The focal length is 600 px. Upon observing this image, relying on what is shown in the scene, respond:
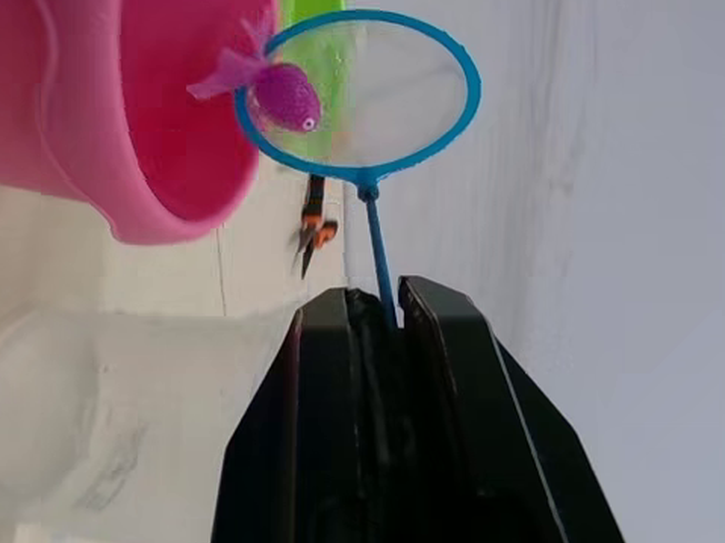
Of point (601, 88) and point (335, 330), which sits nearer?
point (335, 330)

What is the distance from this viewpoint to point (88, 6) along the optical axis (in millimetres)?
112

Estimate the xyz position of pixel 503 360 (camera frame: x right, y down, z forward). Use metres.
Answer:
(0.016, 0.010, 0.070)

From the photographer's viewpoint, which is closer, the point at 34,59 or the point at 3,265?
the point at 34,59

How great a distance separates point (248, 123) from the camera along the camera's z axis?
0.166m

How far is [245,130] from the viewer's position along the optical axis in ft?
0.539

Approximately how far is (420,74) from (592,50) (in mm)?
521

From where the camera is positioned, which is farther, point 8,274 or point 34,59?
point 8,274

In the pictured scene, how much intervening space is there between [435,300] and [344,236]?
63.6 cm

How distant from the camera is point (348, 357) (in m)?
0.070

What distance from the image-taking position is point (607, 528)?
60mm

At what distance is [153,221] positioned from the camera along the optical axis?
15.4cm

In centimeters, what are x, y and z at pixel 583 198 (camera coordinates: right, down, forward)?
(25.2, -8.3, 69.0)

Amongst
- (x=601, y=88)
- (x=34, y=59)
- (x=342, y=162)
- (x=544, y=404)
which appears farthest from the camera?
(x=601, y=88)

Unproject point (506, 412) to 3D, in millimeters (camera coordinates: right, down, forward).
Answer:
(15, 15, 64)

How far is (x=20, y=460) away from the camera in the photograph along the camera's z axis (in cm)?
20.5

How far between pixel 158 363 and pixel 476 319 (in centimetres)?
16.2

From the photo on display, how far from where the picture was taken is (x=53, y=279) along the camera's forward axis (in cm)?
23.4

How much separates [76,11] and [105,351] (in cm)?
13.9

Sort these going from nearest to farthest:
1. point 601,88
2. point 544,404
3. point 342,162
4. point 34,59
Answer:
point 544,404 < point 34,59 < point 342,162 < point 601,88

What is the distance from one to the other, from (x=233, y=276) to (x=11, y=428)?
234mm

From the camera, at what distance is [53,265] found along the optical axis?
0.233 m
